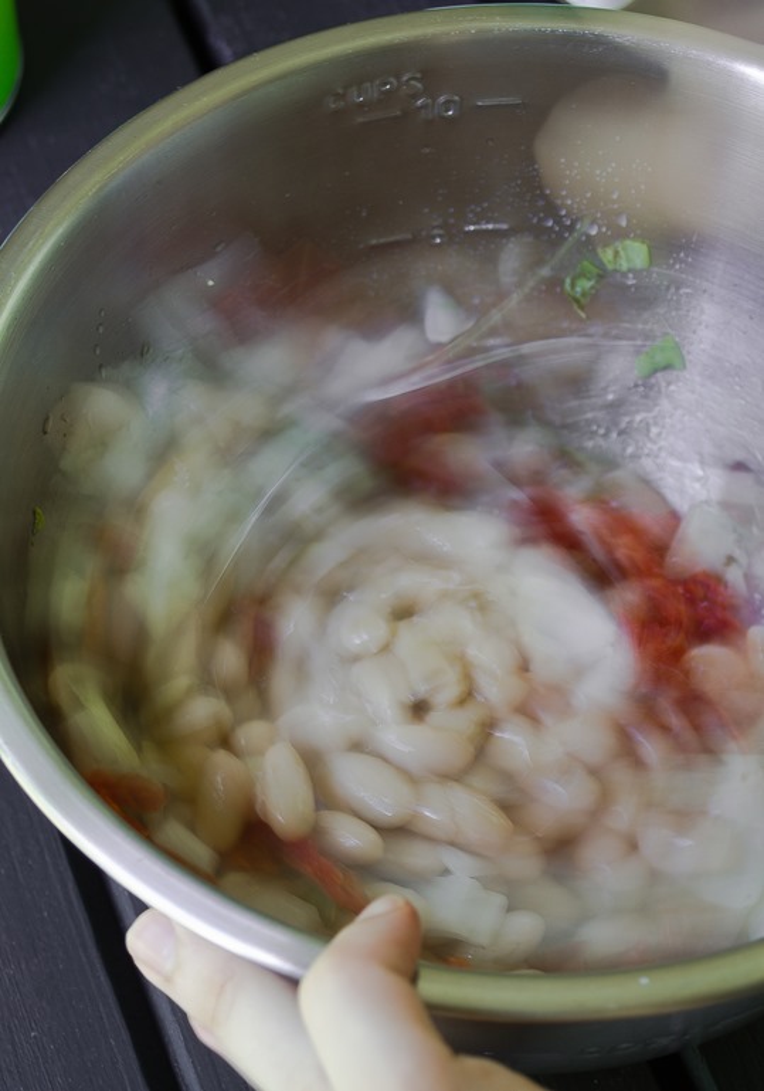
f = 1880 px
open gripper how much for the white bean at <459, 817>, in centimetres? About 1.0 cm.
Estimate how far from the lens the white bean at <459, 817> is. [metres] 0.340 m or so.
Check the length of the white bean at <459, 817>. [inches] Around 0.7 in, longest side.
